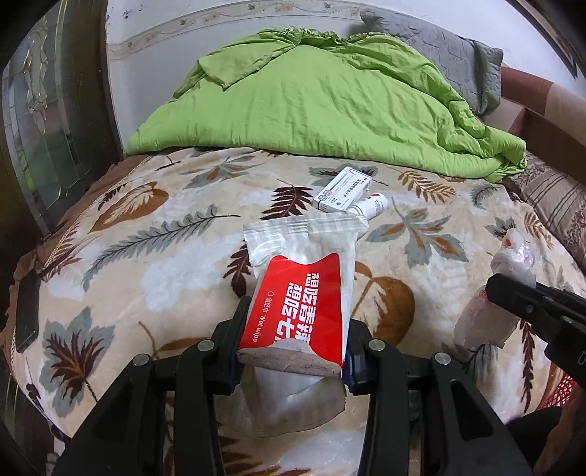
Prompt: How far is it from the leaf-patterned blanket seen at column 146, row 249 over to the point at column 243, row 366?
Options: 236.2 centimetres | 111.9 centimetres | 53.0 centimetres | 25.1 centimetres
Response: 25.1 centimetres

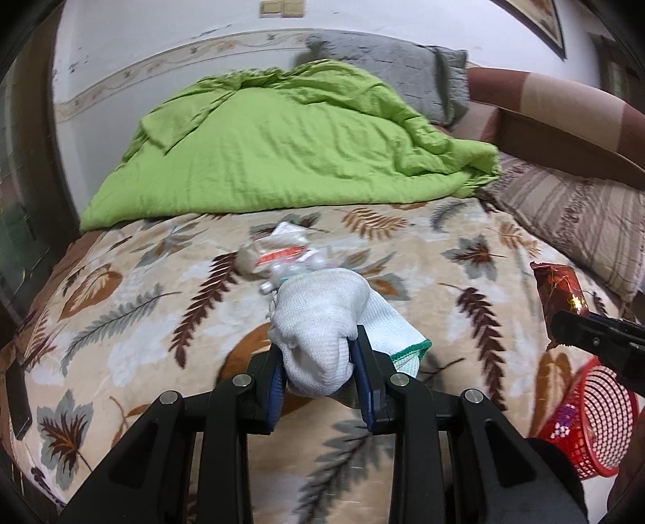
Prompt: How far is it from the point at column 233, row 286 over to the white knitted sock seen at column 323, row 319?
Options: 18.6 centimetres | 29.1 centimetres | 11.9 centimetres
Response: 29.1 centimetres

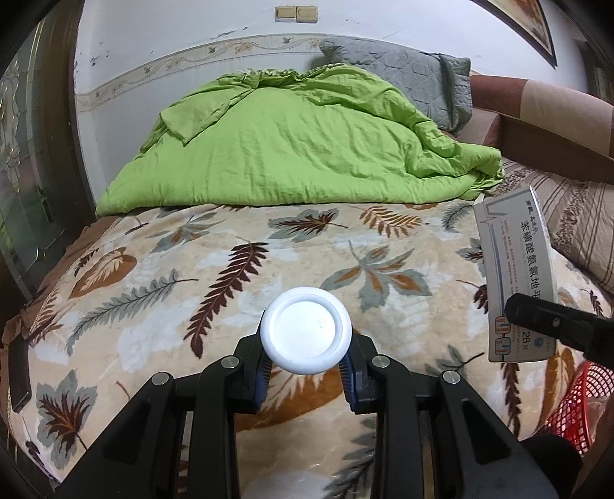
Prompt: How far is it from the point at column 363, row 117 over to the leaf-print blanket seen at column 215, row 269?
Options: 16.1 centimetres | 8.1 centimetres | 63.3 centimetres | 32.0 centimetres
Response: 63.3 centimetres

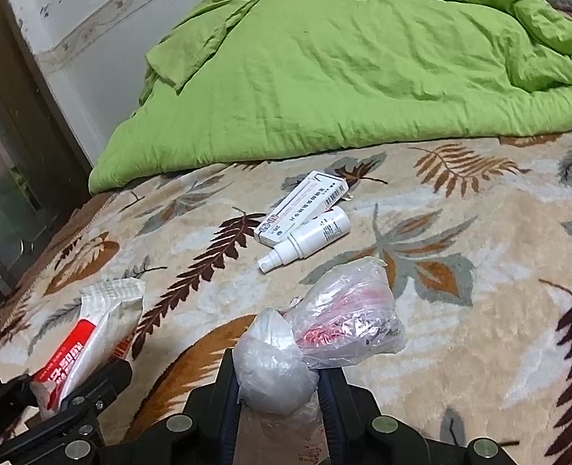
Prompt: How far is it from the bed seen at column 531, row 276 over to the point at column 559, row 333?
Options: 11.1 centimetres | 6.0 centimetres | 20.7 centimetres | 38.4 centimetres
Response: 6.0 centimetres

